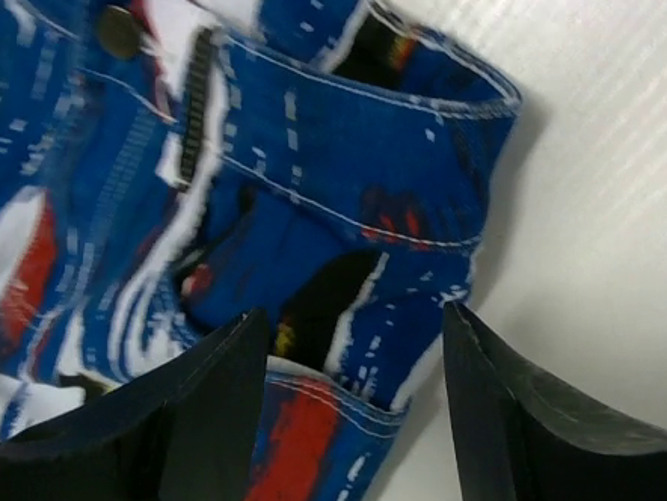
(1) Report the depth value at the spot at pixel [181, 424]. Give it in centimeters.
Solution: 7.9 centimeters from the camera.
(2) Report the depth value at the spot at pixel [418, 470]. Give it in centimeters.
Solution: 22.0 centimeters from the camera.
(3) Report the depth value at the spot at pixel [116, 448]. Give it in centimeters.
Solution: 6.7 centimeters from the camera.
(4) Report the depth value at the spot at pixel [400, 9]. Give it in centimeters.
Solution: 17.7 centimeters from the camera.
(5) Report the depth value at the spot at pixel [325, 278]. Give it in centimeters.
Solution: 19.2 centimeters from the camera.
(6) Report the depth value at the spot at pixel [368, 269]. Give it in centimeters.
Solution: 18.4 centimeters from the camera.
